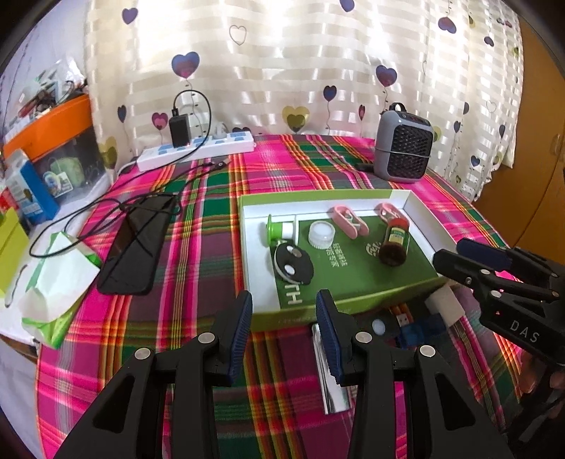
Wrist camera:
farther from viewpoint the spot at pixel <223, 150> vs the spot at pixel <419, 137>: the spot at pixel <223, 150>
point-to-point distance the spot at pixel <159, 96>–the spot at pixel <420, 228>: 0.578 m
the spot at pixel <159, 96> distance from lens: 0.359 m
